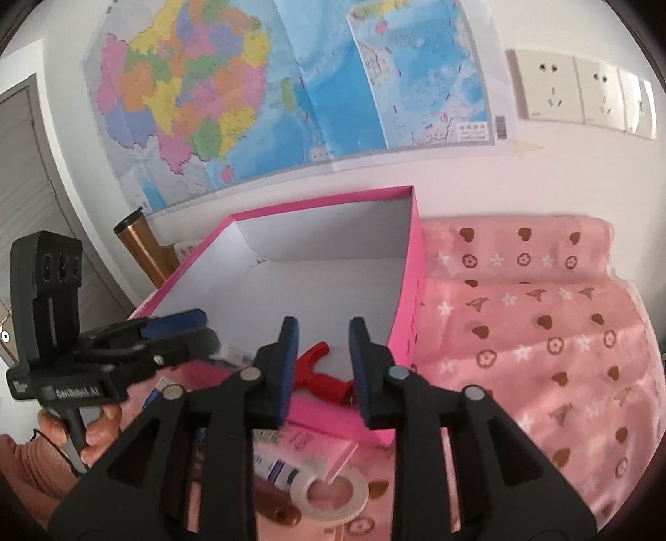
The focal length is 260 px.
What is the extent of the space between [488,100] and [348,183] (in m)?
0.21

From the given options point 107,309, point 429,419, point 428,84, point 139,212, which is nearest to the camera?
point 429,419

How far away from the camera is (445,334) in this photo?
235 millimetres

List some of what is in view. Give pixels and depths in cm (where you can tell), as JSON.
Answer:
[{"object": "pink patterned blanket", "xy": [541, 333]}, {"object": "bronze flask", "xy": [142, 245], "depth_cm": 46.2}]

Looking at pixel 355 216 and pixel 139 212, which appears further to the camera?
pixel 139 212

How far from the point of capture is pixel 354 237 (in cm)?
34.1

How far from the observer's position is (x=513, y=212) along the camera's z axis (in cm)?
25.7

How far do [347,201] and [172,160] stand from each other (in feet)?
1.28

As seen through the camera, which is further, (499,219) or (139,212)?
(139,212)

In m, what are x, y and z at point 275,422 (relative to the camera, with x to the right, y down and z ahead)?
(-0.014, 0.047, 0.065)

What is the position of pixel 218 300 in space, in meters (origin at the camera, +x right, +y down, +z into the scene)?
(-0.163, 0.059, 0.374)

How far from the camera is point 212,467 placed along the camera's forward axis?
0.134 ft

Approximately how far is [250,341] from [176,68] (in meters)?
0.47

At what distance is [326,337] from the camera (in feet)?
0.91

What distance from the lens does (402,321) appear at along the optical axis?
16.2cm

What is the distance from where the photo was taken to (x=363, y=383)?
83 millimetres

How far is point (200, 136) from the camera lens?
37.4 centimetres

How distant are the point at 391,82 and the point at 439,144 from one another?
0.09 metres
